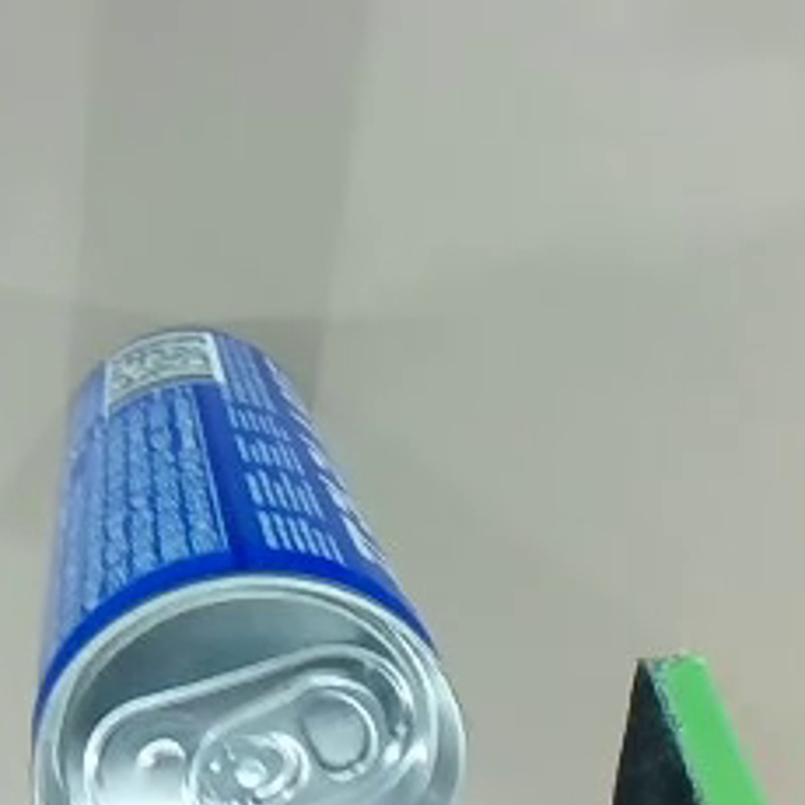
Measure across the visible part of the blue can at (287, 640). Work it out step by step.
Physical span ~ 4.5 cm
Opposite edges: (50, 640), (432, 640)
Span in the image = 432 - 50 = 382 px
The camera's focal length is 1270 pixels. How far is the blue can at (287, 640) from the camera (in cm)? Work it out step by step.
Distance = focal length * physical span / span in the image = 1270 * 4.5 / 382 = 15.0 cm
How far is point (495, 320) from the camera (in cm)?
27.2
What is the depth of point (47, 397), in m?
0.264
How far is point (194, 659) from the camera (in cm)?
14.2
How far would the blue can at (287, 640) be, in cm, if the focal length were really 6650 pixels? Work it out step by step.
Distance = focal length * physical span / span in the image = 6650 * 4.5 / 382 = 78.3 cm
